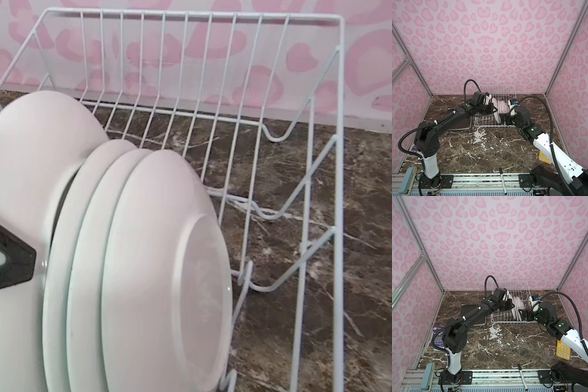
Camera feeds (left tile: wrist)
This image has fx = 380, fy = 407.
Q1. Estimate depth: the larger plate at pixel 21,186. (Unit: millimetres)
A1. It's 185 mm away.

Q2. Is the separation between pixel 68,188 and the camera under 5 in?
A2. no

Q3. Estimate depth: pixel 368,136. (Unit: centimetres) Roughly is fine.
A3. Roughly 53 cm.

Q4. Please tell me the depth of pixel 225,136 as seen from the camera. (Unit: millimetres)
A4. 515 mm, roughly.

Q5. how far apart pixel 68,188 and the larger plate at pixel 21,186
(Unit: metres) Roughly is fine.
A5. 0.03 m

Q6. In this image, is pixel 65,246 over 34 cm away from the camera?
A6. no

